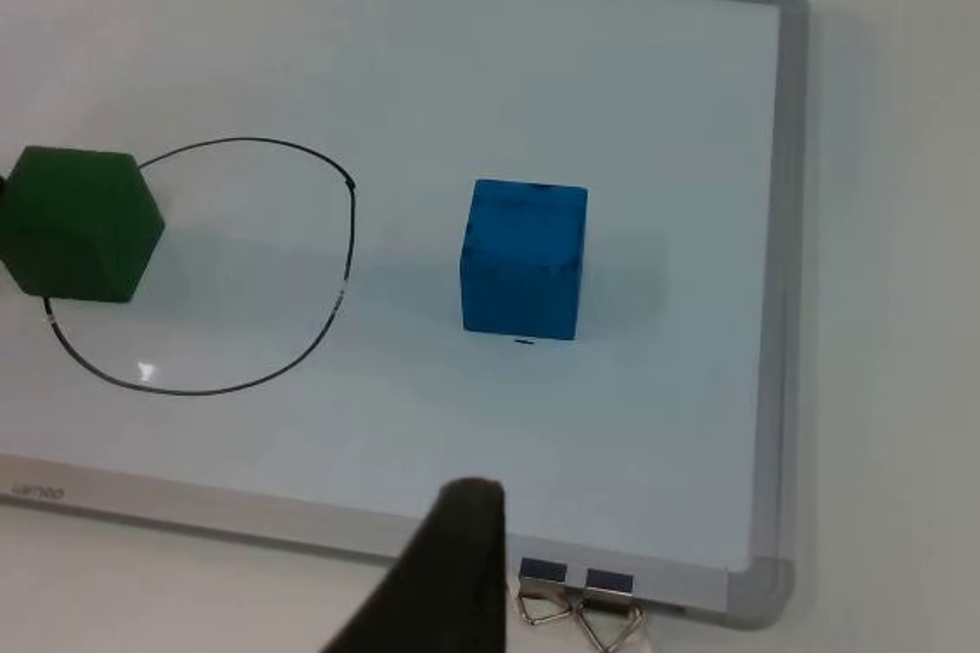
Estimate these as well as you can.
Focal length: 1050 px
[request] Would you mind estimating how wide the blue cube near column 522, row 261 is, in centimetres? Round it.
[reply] 5 cm
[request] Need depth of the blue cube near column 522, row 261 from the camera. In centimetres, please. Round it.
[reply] 43 cm
